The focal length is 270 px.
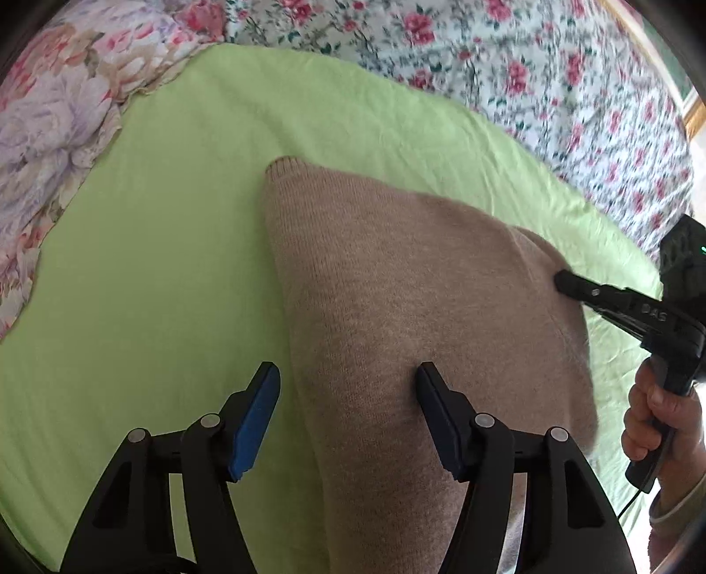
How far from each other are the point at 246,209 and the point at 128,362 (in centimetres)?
13.3

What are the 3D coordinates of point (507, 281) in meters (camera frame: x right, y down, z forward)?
(0.105, -0.009, 0.158)

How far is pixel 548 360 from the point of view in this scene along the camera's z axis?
0.139 metres

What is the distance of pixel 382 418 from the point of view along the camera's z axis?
10.1 centimetres

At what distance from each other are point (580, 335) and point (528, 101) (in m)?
0.315

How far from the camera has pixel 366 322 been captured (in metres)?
0.119

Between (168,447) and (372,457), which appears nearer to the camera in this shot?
(168,447)

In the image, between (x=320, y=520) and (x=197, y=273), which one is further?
(x=197, y=273)

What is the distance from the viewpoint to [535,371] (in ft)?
0.437

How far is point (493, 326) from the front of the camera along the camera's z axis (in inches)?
5.51

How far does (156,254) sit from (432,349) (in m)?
0.181

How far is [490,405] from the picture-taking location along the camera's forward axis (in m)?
0.118

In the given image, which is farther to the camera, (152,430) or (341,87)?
(341,87)

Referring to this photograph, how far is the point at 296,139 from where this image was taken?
21.3 centimetres

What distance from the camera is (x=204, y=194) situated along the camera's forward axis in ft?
0.577

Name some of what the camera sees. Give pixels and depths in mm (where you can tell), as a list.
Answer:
- pale floral quilt [58, 132]
- beige knitted garment [397, 309]: 128 mm
- light green sheet [154, 243]: 154 mm

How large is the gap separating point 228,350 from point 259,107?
22.6cm

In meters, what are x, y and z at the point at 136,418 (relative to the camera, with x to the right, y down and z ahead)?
(-0.125, 0.073, 0.113)
